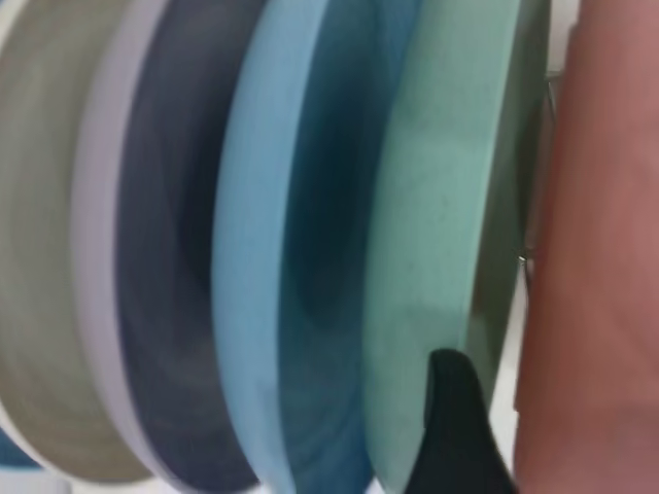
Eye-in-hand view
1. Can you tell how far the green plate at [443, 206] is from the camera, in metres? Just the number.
0.124
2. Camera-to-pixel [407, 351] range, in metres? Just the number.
0.131
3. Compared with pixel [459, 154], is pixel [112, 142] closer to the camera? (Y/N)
N
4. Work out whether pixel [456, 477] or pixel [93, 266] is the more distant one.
pixel [93, 266]
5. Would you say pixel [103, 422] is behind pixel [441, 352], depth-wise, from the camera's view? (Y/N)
Y
